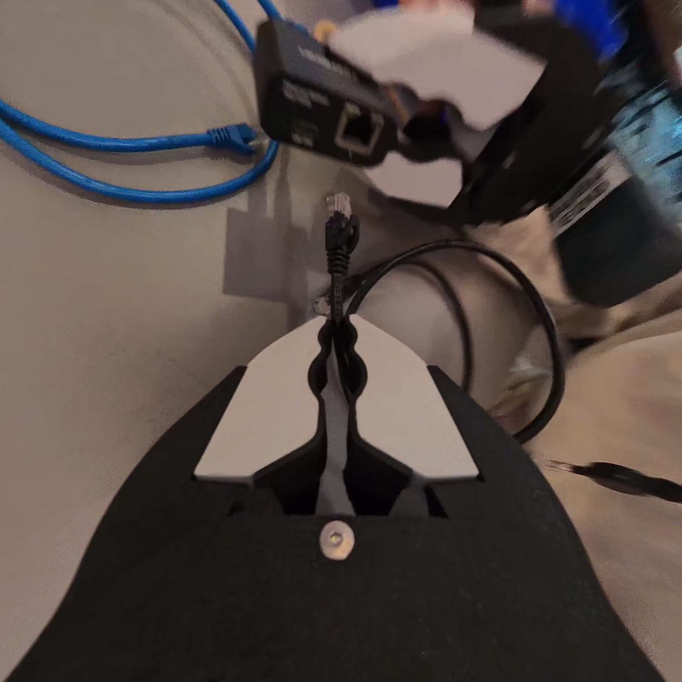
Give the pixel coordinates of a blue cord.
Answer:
[111, 142]

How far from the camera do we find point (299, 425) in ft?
0.243

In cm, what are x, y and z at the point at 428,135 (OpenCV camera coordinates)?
(5.0, -11.9, 16.6)

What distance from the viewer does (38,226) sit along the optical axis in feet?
0.441

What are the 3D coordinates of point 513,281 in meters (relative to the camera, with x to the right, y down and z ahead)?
(0.198, -0.068, 0.328)

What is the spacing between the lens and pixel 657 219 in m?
0.119

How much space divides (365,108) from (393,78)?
0.030 meters

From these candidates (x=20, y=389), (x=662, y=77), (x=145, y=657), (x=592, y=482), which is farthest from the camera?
(x=662, y=77)

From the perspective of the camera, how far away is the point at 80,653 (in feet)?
0.124

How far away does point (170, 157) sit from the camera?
0.549 feet

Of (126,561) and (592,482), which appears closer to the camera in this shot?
(126,561)

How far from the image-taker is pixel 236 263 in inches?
7.00

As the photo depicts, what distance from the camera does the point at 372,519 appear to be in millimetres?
52

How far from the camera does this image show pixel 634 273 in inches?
4.92

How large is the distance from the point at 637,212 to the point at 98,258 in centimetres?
25.4

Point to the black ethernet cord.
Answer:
(339,236)

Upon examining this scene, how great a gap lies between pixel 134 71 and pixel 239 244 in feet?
0.360

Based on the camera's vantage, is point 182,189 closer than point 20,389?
No

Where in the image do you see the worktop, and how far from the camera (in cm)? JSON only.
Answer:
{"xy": [92, 332], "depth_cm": 13.9}

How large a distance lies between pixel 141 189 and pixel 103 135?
1.24 inches
